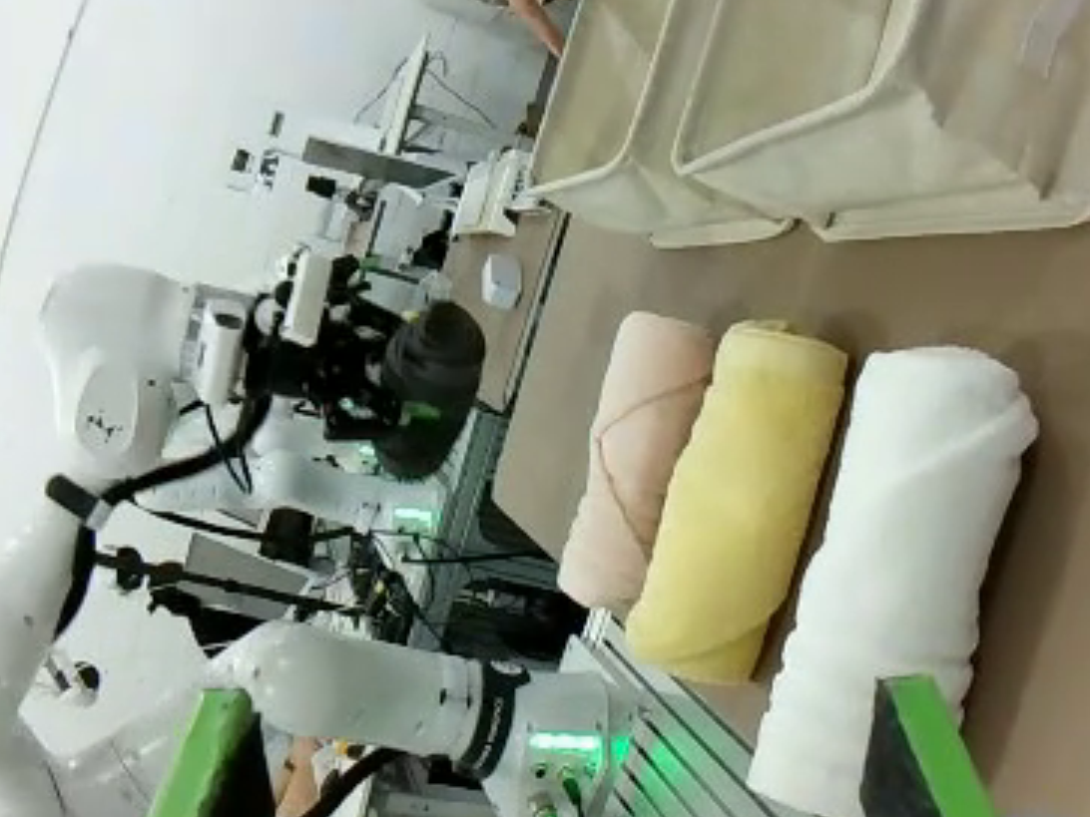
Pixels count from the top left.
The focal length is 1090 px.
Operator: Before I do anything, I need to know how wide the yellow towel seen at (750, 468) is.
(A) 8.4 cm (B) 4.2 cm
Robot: A
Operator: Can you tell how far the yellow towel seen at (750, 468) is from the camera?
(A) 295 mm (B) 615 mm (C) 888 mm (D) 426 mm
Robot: B
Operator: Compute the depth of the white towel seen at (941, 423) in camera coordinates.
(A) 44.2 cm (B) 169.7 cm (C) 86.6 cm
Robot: A
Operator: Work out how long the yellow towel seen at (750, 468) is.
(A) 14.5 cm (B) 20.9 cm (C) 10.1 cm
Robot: B
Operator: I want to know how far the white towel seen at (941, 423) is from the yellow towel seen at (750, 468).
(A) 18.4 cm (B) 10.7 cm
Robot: A
